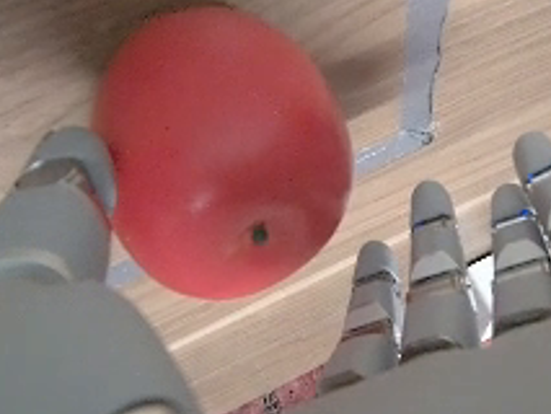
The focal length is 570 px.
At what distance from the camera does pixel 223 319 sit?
35.6cm

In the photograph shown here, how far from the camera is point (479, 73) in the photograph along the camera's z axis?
0.261m

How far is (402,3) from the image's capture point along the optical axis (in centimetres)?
20.9

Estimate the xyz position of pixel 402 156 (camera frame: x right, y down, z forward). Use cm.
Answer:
(6.7, -2.4, 29.0)

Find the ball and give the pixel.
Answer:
[223,151]

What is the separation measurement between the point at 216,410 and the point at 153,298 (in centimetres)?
20.2

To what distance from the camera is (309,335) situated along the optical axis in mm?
435

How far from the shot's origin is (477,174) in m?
0.341

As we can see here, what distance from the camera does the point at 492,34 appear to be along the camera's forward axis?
24.3 cm

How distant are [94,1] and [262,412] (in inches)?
15.49

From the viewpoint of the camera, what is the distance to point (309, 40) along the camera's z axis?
20.6 cm

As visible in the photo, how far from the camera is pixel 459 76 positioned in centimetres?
25.6

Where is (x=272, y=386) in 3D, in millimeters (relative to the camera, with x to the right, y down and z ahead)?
(1, 141, 492)
